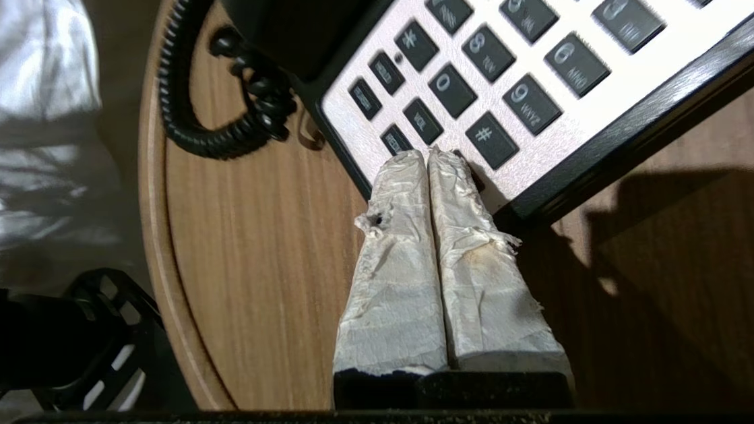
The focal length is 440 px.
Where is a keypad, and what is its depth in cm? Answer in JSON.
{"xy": [494, 53], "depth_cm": 12.4}
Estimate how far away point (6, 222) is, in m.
0.449
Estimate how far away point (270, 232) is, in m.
0.225
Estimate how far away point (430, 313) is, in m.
0.077
